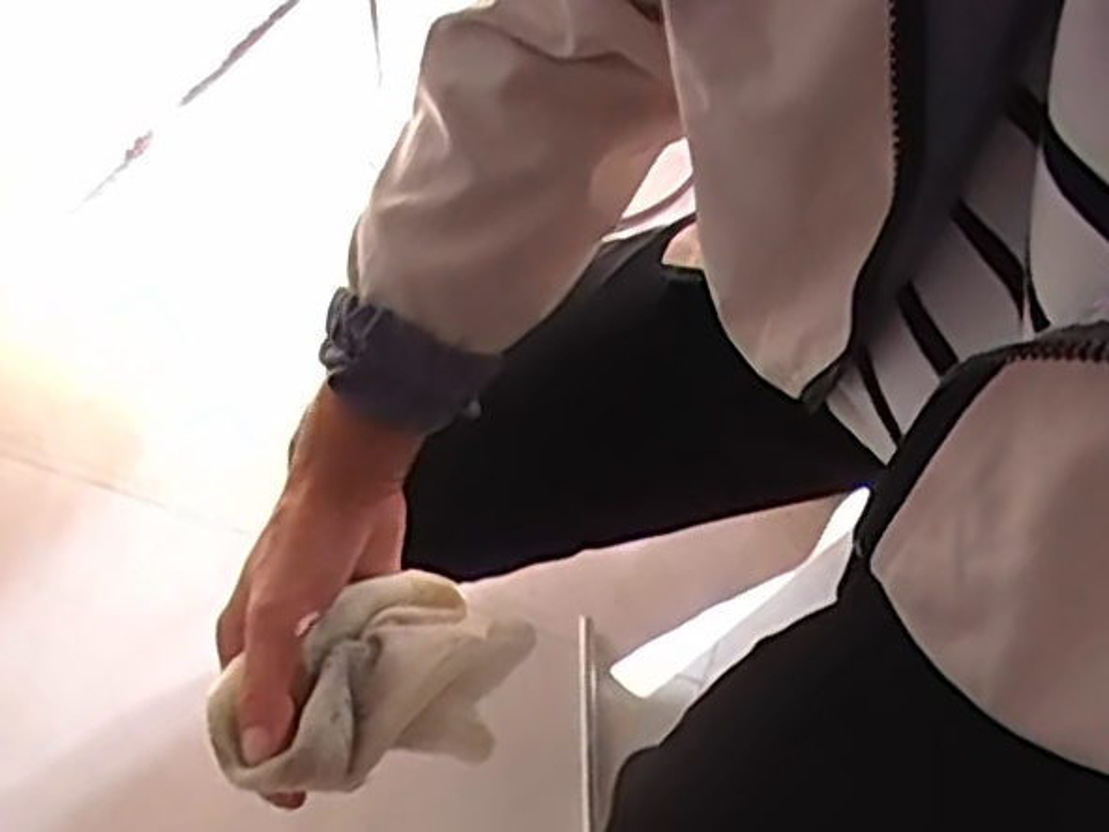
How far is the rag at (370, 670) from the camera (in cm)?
51.1
